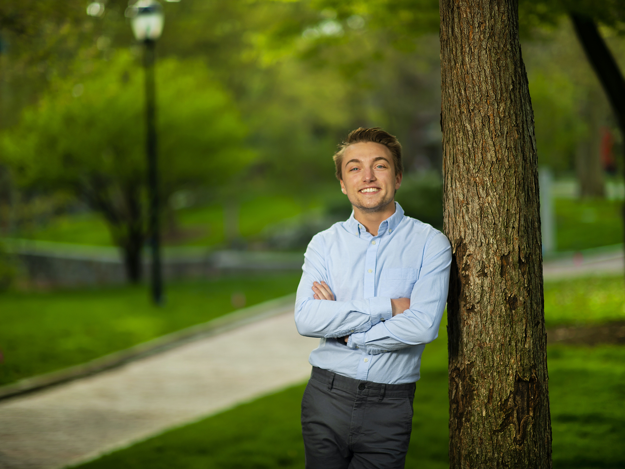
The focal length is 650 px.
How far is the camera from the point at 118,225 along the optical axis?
16978 millimetres

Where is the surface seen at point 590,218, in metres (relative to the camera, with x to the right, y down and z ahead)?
(9.86, -0.55, 22.81)

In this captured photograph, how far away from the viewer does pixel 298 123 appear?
105ft

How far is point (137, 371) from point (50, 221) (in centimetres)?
1451

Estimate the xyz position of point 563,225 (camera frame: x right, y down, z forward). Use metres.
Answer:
(8.98, -0.33, 23.02)

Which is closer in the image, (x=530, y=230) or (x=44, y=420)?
(x=530, y=230)

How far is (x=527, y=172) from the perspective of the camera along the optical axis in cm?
283

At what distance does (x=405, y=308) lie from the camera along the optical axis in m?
2.76

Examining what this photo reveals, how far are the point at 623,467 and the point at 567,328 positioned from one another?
4.89 meters

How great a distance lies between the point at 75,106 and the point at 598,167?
1781 centimetres

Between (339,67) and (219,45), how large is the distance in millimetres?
18872

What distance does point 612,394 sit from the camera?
601 centimetres

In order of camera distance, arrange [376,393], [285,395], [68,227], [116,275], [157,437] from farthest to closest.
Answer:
[68,227] → [116,275] → [285,395] → [157,437] → [376,393]

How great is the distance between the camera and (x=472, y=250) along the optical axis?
9.31 ft

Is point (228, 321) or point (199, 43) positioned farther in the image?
point (199, 43)

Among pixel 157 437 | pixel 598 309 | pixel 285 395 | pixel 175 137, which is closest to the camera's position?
pixel 157 437

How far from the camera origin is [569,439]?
496 cm

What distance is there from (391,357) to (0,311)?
11383mm

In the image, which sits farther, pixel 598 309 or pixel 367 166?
pixel 598 309

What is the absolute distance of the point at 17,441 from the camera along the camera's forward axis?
5.89 metres

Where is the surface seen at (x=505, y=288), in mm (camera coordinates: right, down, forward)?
(839, 232, 2796)

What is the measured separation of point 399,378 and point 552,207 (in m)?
20.0

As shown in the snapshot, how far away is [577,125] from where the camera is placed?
23424 mm
